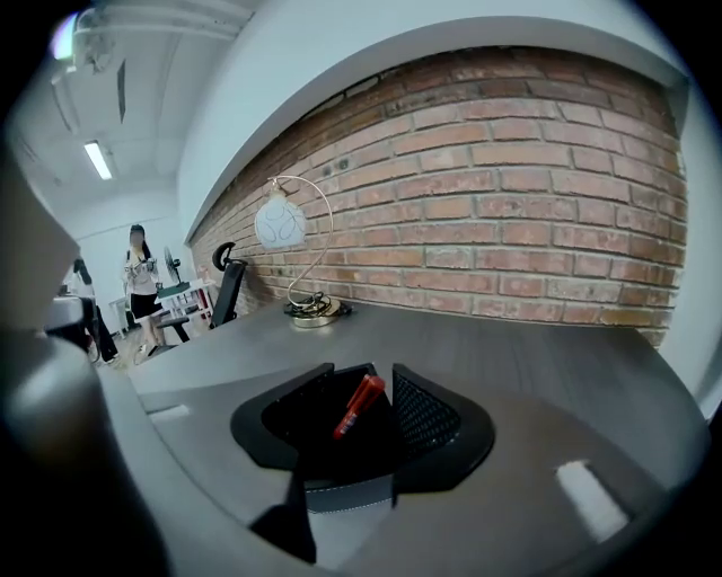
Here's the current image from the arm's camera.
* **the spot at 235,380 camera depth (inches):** 10.1
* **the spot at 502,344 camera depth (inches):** 10.7
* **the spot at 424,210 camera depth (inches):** 14.9
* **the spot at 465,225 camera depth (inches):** 13.4
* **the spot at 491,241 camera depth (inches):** 12.6
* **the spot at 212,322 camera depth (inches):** 33.7
